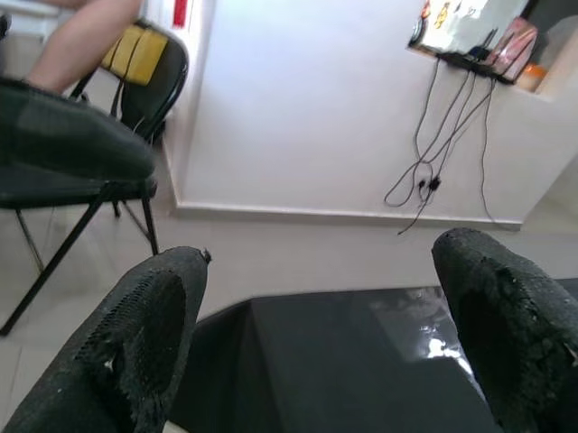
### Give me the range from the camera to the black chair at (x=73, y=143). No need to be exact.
13 cm

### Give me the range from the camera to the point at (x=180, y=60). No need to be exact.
78 cm

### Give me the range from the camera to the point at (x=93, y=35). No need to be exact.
72 cm

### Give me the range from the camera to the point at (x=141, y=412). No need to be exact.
7 cm

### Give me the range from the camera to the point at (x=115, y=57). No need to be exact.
77 cm

